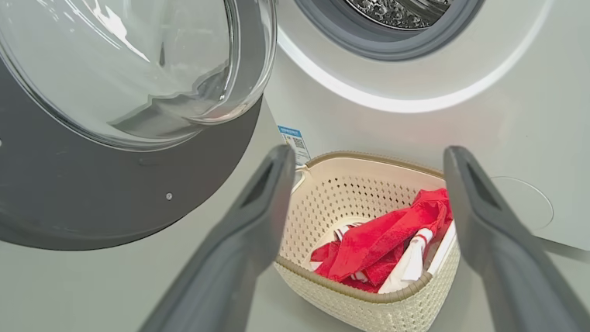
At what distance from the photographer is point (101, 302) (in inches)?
29.04

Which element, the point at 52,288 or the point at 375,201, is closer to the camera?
the point at 375,201

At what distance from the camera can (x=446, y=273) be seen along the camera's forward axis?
1.444 feet

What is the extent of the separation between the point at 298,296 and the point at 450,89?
1.228 feet

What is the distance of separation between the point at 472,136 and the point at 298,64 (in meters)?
0.288

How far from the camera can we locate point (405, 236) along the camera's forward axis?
0.483 m

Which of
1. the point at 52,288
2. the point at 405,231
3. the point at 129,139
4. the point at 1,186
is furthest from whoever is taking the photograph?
the point at 52,288

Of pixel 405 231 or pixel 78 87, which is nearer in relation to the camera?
pixel 78 87

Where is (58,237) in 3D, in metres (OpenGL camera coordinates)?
(-0.179, -0.053, -0.327)

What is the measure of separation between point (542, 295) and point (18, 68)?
32.2 cm

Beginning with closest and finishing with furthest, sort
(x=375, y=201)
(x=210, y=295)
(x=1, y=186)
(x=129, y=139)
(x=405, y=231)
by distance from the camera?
(x=210, y=295)
(x=1, y=186)
(x=129, y=139)
(x=405, y=231)
(x=375, y=201)

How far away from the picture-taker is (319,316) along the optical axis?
570 mm

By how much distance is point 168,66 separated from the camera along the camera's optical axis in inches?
13.73

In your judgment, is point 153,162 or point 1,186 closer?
point 1,186

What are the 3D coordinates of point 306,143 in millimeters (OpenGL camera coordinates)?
(20, 46, -744)

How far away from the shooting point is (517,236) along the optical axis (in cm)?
7.2

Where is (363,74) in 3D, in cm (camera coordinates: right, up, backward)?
(9.7, 13.5, -55.2)

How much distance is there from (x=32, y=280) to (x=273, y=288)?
1.708 ft

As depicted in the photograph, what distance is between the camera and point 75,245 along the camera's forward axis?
34.6cm

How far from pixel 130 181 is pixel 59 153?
7.0 centimetres

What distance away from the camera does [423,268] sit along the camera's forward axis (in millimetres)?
428

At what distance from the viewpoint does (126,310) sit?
0.703m

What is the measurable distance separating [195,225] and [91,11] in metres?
0.579
